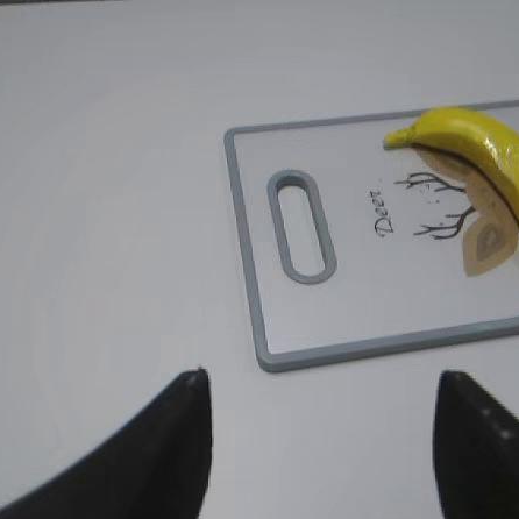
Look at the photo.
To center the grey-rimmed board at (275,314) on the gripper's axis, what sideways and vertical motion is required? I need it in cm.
2.9 to the left, 9.9 down
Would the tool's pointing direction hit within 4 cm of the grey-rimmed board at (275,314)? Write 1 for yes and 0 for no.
0
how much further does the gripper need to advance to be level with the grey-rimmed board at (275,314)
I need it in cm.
25.5
